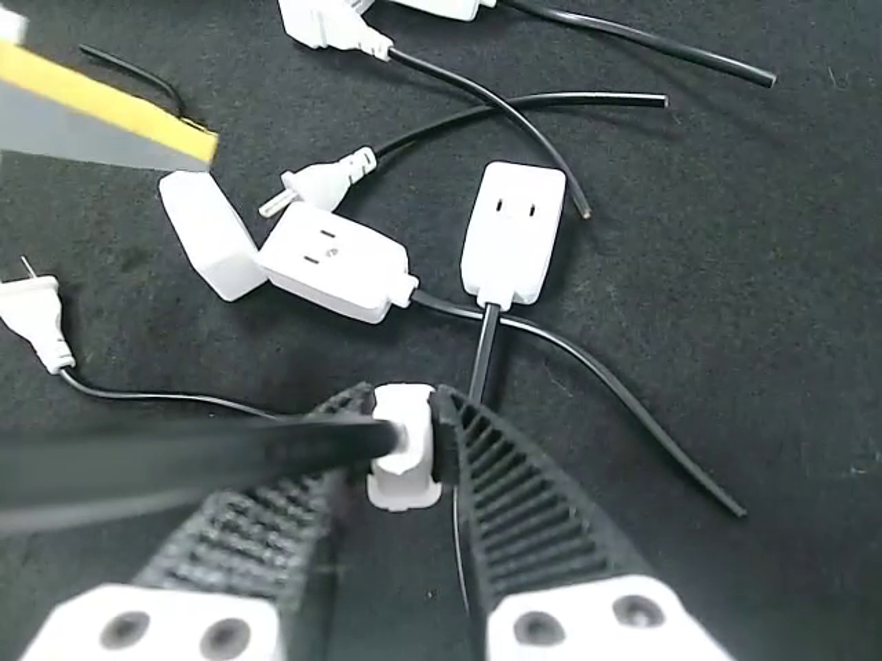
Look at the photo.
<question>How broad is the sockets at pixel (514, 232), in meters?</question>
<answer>Just about 0.031 meters.</answer>
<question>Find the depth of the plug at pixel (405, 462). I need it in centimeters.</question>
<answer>Depth: 12.2 centimeters.</answer>
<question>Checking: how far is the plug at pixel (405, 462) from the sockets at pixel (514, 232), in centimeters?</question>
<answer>About 11.6 centimeters, straight-line.</answer>
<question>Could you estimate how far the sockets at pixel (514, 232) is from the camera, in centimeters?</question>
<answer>Depth: 21.6 centimeters.</answer>
